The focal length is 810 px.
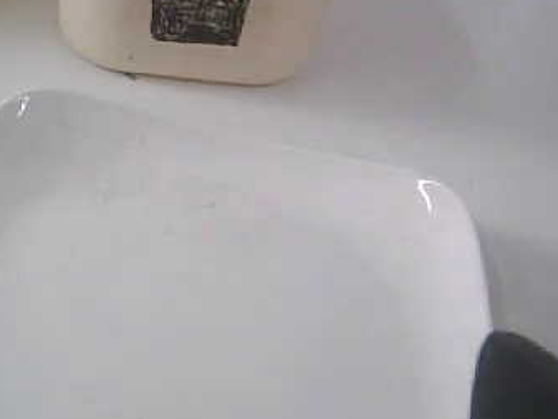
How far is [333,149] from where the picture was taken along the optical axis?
459 millimetres

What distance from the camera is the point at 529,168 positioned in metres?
0.479

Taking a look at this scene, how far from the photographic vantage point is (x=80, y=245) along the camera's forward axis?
357mm

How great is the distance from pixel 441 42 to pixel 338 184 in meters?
0.213

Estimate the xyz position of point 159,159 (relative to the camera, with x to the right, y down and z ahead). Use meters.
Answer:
(-0.061, -0.025, 0.413)

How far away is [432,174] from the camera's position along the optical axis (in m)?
0.459

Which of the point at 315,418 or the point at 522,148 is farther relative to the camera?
the point at 522,148

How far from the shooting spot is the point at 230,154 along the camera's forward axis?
423 mm

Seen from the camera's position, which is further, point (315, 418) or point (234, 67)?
point (234, 67)

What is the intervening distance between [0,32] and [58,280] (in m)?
0.217

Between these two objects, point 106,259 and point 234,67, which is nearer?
point 106,259

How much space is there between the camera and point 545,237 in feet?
1.415

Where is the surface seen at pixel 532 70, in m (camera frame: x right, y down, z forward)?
(0.172, -0.096, 0.574)

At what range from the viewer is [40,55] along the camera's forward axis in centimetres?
47.5

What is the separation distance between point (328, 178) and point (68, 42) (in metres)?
0.185

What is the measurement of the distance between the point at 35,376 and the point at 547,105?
49.2 cm

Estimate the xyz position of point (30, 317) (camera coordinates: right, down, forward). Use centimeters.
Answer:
(-9.9, 4.3, 32.3)

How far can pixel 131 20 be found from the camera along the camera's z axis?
44.7cm

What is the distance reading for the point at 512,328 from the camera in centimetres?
37.7

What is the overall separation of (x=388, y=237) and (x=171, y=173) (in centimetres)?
11.1
